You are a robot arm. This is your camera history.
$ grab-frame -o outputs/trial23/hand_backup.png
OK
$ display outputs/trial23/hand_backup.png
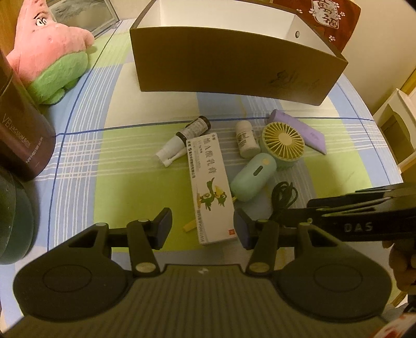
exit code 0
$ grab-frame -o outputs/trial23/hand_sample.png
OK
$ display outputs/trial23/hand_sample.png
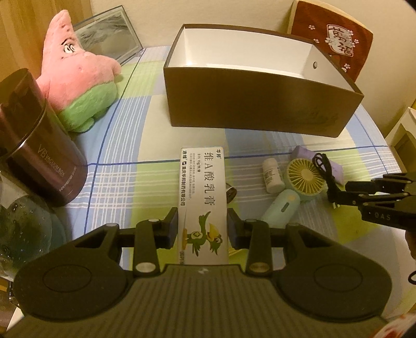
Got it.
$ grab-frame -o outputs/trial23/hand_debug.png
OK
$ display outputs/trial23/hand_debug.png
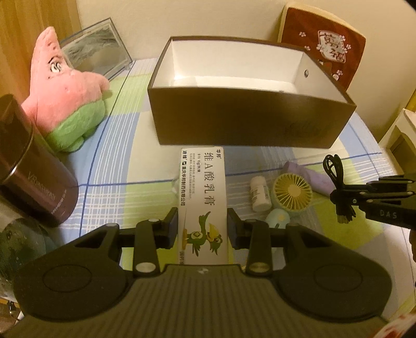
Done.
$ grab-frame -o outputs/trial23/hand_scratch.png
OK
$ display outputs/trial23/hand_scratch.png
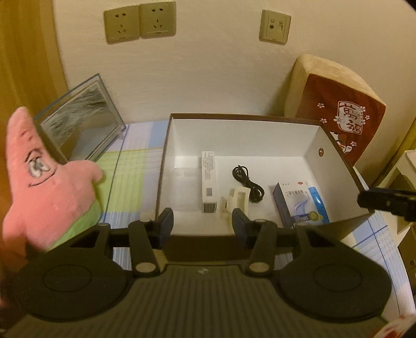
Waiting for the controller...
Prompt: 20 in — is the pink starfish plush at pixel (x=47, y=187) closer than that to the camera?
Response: Yes.

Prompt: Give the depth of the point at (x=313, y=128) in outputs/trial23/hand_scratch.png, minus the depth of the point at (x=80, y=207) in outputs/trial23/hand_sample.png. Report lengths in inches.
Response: 5.7

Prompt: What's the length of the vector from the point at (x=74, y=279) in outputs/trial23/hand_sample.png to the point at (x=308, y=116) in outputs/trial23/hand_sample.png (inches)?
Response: 14.1

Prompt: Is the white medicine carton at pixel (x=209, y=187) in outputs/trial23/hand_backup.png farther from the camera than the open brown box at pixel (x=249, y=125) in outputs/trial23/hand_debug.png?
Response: No.

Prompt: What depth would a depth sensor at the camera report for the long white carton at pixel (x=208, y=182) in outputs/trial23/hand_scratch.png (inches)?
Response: 13.9

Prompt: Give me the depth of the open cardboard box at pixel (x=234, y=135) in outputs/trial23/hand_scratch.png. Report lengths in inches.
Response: 15.9

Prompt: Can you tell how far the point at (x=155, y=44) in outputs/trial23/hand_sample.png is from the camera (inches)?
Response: 21.2

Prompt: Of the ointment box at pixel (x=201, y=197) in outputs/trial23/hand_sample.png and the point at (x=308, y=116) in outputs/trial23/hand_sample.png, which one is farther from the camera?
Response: point at (x=308, y=116) in outputs/trial23/hand_sample.png

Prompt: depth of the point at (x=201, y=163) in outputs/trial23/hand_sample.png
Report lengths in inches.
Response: 6.2

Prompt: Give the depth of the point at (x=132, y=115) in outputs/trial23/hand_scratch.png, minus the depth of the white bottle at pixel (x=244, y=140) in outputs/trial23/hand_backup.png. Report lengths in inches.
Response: 10.7

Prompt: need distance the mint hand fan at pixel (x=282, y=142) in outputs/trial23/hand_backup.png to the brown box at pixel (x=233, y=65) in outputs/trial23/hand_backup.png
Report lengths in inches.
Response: 5.1

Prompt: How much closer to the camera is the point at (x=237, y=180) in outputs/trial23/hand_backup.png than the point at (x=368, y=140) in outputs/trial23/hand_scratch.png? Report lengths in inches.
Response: 5.8

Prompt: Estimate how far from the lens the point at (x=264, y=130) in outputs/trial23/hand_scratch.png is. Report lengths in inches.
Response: 15.6

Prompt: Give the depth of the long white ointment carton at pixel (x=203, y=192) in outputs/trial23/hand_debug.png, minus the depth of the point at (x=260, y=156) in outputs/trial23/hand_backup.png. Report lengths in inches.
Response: -3.2

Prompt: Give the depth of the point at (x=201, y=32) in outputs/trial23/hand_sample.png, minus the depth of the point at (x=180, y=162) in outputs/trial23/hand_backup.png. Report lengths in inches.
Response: 5.6

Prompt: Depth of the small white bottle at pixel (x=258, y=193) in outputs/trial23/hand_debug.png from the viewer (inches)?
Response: 10.3

